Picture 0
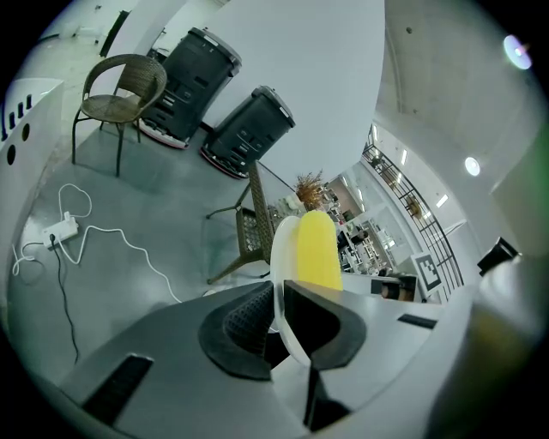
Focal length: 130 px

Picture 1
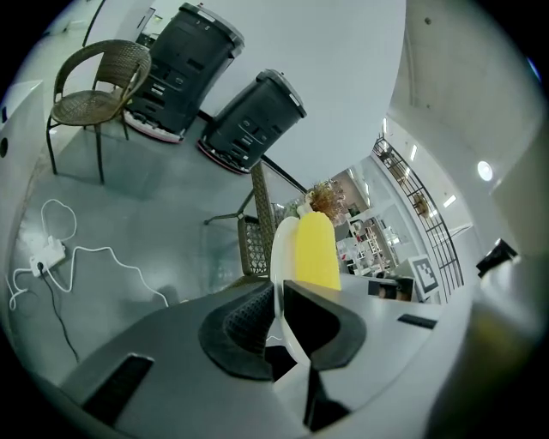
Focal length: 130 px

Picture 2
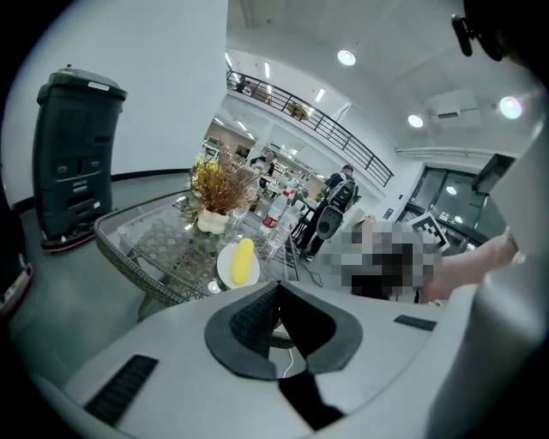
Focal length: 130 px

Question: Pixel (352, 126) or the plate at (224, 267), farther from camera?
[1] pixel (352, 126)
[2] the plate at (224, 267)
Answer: [1]

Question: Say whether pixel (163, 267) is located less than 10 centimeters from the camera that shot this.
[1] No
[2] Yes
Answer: [1]

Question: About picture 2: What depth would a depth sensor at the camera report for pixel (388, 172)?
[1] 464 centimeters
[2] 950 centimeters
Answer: [1]

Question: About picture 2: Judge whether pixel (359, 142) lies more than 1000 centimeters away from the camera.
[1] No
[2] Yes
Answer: [1]

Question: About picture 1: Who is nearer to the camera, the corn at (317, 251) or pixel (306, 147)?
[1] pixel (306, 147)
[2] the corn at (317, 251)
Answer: [2]

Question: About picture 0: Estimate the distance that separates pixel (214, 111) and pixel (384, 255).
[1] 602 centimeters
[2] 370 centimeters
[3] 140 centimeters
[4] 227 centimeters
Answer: [1]

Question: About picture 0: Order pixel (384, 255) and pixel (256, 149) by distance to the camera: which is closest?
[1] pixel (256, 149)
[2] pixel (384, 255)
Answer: [1]

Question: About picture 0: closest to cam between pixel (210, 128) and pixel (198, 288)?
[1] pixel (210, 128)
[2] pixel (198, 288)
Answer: [2]

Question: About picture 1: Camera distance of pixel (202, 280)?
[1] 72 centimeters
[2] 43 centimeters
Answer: [1]

